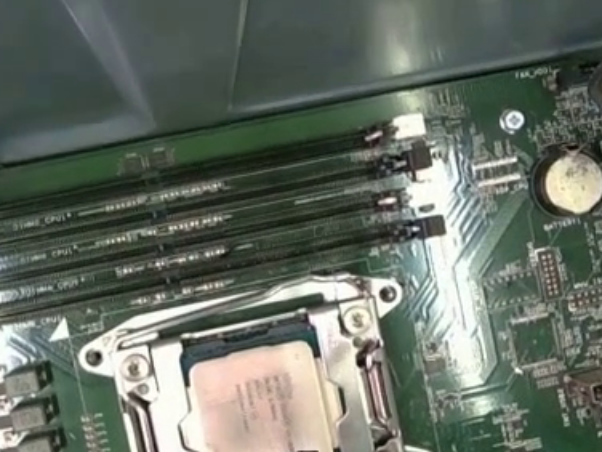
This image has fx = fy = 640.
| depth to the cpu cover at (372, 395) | 19.9 cm |
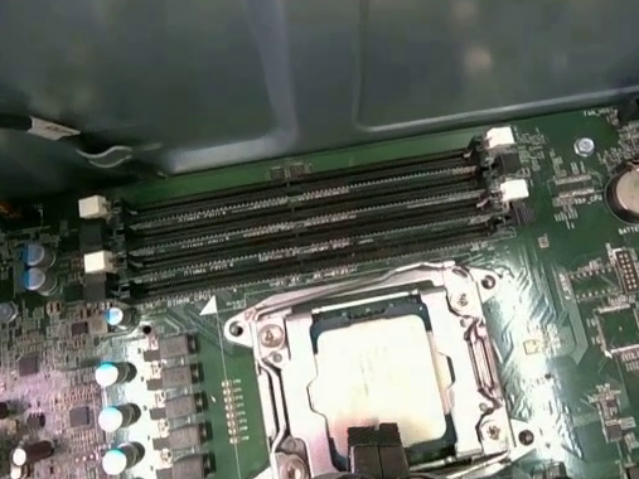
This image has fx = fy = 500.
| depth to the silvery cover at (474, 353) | 17.3 cm |
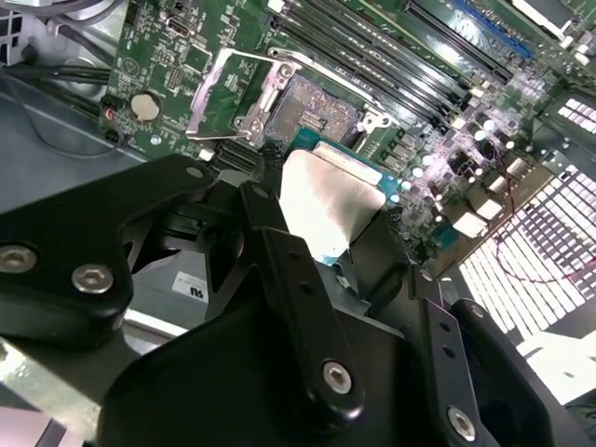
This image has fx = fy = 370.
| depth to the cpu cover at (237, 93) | 26.8 cm |
